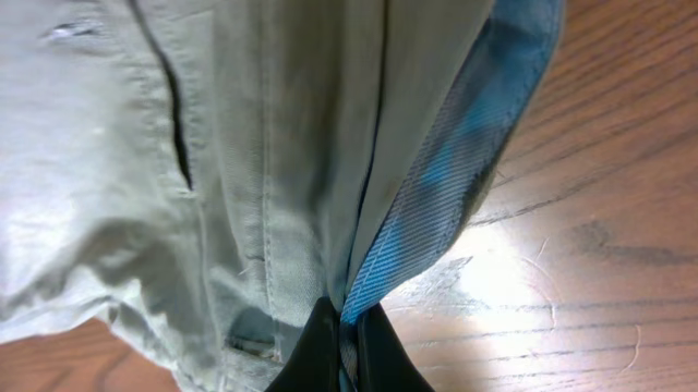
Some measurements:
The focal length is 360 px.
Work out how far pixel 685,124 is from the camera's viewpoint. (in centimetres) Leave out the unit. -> 13.2
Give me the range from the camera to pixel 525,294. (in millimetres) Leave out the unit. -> 181
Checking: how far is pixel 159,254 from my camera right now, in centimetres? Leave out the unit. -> 22.0
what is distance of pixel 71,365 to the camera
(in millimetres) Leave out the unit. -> 307
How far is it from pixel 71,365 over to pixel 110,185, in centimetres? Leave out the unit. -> 21.2
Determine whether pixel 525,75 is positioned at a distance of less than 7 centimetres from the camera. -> No.
